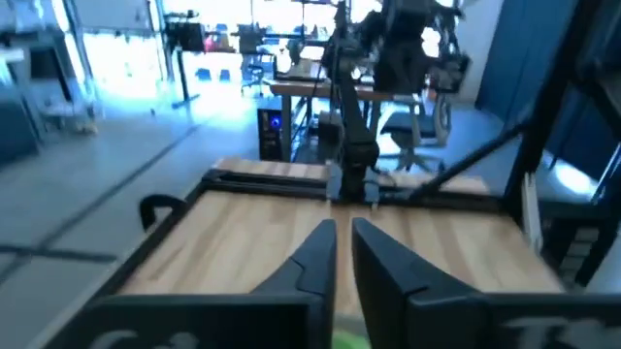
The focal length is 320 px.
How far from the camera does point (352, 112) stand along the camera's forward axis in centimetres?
72.1

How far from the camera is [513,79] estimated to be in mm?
3965

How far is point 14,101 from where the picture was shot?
287.9 cm

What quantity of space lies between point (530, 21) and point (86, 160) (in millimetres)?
5133

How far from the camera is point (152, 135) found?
3.600 meters

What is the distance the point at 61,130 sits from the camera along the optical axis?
3615 millimetres

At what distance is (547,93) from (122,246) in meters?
2.151

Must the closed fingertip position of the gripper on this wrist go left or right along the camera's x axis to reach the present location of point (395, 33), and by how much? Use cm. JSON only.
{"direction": "right", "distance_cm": 10.2}

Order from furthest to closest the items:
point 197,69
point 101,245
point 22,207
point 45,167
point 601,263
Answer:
point 197,69
point 45,167
point 22,207
point 101,245
point 601,263

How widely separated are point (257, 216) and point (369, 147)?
0.950 ft

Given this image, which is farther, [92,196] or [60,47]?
[60,47]

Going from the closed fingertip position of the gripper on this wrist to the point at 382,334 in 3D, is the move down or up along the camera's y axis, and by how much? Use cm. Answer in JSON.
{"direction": "down", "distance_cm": 1.8}

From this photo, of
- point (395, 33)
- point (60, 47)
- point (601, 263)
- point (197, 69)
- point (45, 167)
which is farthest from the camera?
point (197, 69)

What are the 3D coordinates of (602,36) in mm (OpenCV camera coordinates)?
(527, -258, 569)

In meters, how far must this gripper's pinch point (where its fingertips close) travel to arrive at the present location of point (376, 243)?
0.027

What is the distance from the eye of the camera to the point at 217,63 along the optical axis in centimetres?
458.8

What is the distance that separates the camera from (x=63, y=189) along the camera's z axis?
2494mm

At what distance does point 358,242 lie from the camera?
91mm

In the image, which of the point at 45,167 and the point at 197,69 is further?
the point at 197,69

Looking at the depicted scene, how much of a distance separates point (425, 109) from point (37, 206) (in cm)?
315.8

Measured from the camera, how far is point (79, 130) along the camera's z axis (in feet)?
11.754

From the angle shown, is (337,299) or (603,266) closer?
(337,299)

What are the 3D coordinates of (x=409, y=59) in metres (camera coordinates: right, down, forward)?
(0.130, -0.158, 0.420)

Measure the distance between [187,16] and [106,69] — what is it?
62.12 inches

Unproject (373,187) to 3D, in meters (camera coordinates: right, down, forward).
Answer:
(0.145, 0.025, 0.762)

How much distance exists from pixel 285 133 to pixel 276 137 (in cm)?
56.1

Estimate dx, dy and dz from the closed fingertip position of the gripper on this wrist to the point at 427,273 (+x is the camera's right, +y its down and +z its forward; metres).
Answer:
(0.014, 0.001, -0.044)
